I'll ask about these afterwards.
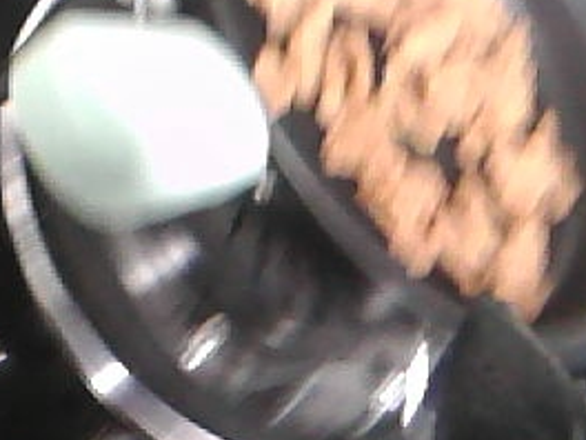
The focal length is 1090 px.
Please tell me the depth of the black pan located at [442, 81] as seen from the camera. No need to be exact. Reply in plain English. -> 303 mm from the camera.
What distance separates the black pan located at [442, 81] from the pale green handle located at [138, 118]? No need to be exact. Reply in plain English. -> roughly 159 mm
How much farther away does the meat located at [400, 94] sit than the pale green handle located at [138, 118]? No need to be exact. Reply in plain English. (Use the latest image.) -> Estimated 133 mm.
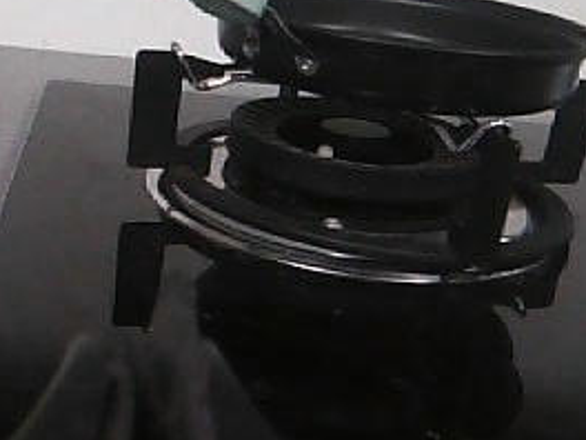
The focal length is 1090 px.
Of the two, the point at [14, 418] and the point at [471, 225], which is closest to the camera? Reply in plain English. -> The nearer one is the point at [14, 418].
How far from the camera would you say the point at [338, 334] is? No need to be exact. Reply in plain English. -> It's roughly 371 mm from the lens.
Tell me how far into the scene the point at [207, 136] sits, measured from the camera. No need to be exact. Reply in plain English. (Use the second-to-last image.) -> Depth: 176 mm.
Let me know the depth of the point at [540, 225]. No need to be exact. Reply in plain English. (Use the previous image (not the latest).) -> Approximately 315 mm.
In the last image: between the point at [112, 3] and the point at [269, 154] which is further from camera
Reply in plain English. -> Farther: the point at [112, 3]
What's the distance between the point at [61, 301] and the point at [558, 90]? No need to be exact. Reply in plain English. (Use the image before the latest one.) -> Around 167 mm.
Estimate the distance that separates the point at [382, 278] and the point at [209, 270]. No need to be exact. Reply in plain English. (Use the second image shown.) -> Roughly 63 mm in a straight line.
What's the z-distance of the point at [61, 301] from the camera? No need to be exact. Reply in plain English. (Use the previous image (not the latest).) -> 277 mm.
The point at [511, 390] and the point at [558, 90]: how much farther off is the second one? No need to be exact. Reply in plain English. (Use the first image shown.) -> Around 245 mm, I think.
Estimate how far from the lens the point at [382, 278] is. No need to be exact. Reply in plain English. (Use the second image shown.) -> Somewhere near 408 mm.
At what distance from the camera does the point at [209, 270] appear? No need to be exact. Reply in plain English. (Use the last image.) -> I'd say 405 mm.
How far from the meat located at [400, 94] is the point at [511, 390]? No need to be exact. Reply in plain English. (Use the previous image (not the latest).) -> Roughly 198 mm in a straight line.
